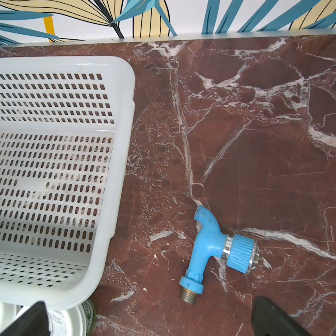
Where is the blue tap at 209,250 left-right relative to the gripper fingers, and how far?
7.1 centimeters right.
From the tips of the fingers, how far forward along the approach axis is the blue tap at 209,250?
~13.5 centimeters.
